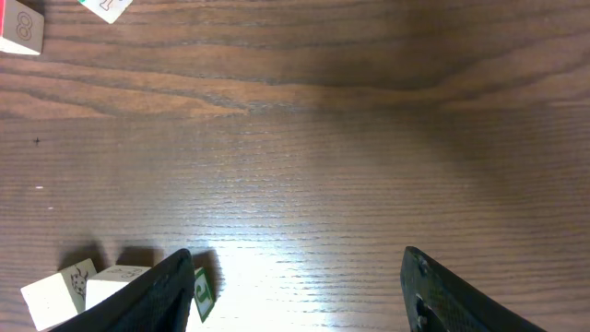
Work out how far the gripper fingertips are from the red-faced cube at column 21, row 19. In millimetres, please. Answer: approx. 257 mm
